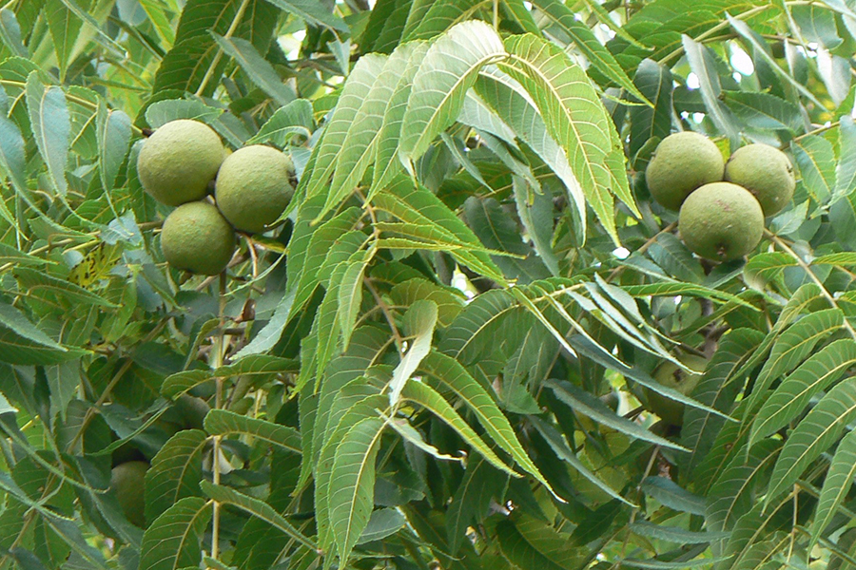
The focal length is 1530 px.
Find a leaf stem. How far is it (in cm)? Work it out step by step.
Pixel: (216, 406)
Edges: (213, 557), (224, 272)
Size in pixels = √((224 − 213)² + (557 − 272)²) = 285 px
True size ≈ 18.3 cm
Depth = focal length × true size ÷ size in pixels = 1530 × 18.3 ÷ 285 = 98.2 cm
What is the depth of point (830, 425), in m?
0.84
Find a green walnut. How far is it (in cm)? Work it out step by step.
Pixel: (180, 161)
Edges: (150, 194), (210, 127)
Size in pixels = √((210 − 150)² + (194 − 127)²) = 90 px
True size ≈ 5.4 cm
Depth = focal length × true size ÷ size in pixels = 1530 × 5.4 ÷ 90 = 91.8 cm
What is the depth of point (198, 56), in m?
1.05
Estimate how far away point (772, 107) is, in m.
1.04
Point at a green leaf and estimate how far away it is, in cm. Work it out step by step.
Pixel: (573, 122)
Edges: (524, 36), (617, 243)
Size in pixels = √((617 − 524)² + (243 − 36)²) = 227 px
True size ≈ 10.8 cm
Depth = focal length × true size ÷ size in pixels = 1530 × 10.8 ÷ 227 = 72.8 cm
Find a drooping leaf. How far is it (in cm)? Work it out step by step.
Pixel: (354, 484)
Edges: (340, 559), (366, 418)
Size in pixels = √((366 − 340)² + (559 − 418)²) = 143 px
True size ≈ 6.9 cm
Depth = focal length × true size ÷ size in pixels = 1530 × 6.9 ÷ 143 = 73.8 cm
